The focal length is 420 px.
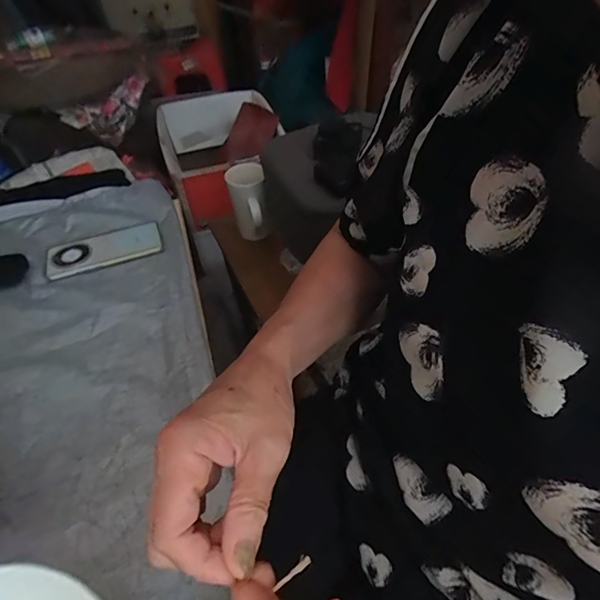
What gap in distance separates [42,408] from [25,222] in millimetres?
377

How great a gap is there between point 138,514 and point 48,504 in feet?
0.274

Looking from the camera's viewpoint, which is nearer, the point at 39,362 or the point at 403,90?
the point at 403,90

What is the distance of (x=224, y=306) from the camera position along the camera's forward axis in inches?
47.23

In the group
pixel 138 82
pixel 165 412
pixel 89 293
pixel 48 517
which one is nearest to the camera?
pixel 48 517

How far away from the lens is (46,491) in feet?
1.240

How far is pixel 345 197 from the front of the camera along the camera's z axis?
63.3 centimetres

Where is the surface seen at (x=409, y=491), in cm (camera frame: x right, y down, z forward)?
(8.4, 14.7, 32.0)

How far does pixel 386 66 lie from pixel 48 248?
1.261 metres

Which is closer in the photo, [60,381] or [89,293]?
[60,381]

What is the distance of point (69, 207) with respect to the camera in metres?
0.708

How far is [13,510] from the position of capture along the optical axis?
0.368m

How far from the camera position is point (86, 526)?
1.166ft

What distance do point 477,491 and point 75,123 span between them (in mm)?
1417

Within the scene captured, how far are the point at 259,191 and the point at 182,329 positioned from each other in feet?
1.362

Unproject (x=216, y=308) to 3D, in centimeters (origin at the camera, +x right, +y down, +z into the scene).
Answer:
(-23.5, 2.4, 117.8)

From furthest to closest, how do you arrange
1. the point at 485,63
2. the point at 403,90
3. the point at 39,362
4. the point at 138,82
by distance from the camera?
the point at 138,82 → the point at 39,362 → the point at 403,90 → the point at 485,63

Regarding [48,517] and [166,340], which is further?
[166,340]

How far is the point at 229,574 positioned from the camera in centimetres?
21.1

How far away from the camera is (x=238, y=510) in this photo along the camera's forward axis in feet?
0.723

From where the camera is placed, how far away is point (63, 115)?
118.5cm

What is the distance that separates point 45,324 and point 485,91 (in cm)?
52.6

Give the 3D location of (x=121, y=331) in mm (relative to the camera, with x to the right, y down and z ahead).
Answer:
(-217, 38, 507)
